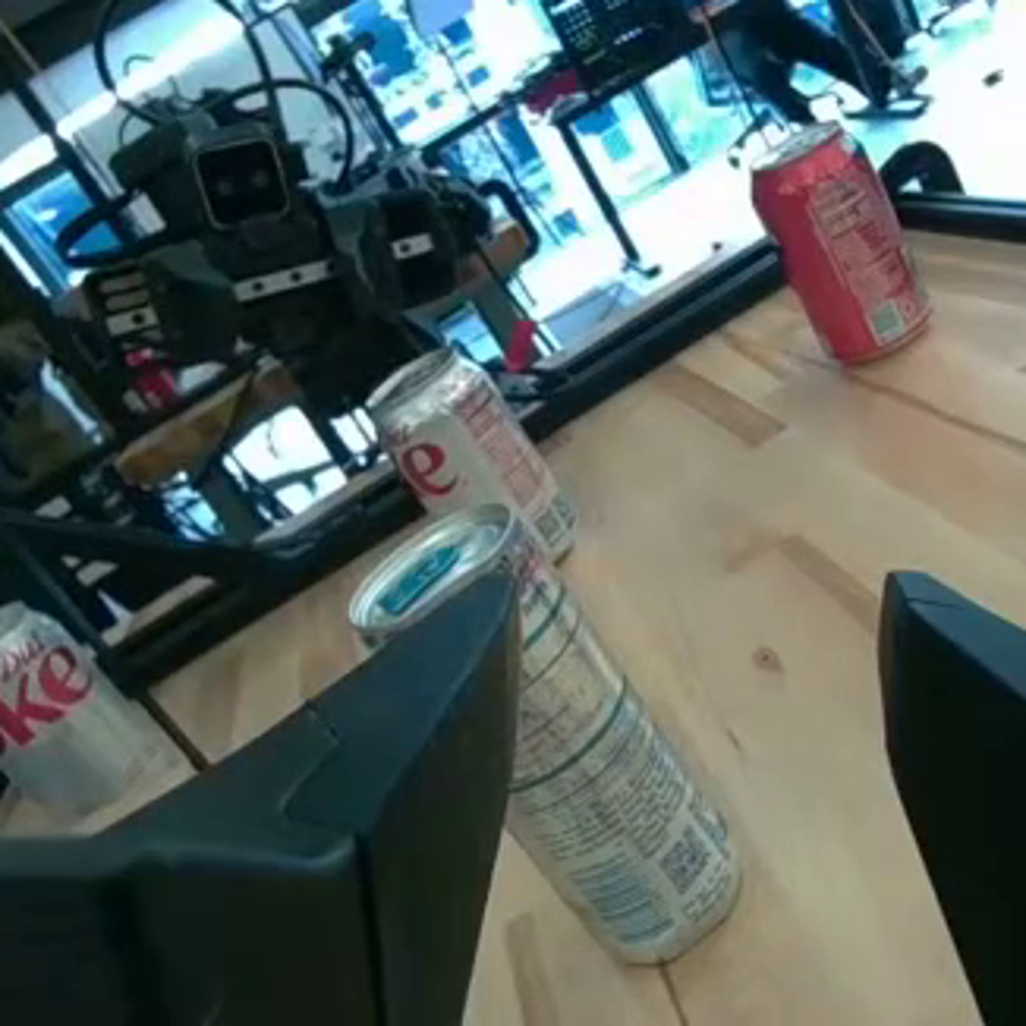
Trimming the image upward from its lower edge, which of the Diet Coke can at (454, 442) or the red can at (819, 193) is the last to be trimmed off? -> The red can
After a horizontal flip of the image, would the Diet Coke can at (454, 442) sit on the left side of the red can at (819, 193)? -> No
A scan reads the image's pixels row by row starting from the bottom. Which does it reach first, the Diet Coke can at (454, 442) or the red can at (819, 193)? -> The Diet Coke can
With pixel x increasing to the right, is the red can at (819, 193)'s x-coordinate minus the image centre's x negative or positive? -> Positive
